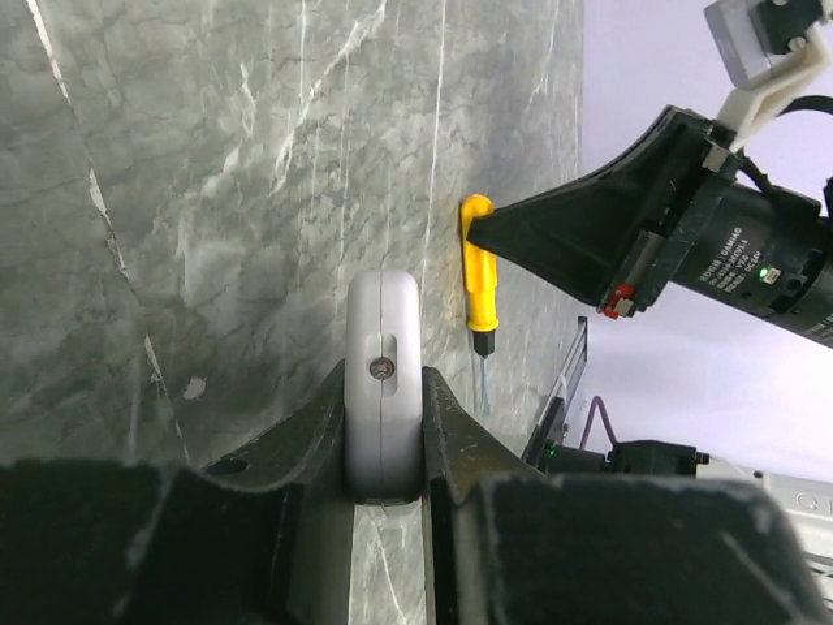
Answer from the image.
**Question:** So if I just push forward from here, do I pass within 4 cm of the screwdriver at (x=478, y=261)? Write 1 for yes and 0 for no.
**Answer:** 0

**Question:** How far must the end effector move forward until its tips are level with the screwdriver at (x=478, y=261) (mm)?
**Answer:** Around 135 mm to go.

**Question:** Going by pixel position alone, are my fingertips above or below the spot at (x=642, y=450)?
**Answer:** In the image, the fingertips are above the spot at (x=642, y=450).

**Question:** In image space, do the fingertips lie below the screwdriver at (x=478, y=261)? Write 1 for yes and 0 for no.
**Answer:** 1.

